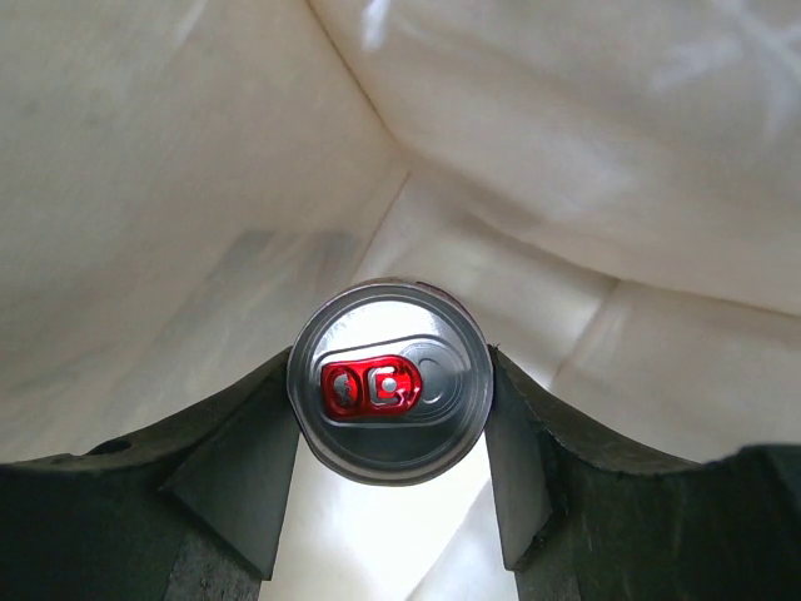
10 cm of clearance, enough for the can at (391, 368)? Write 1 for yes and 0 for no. 1
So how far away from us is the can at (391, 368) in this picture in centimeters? 12.2
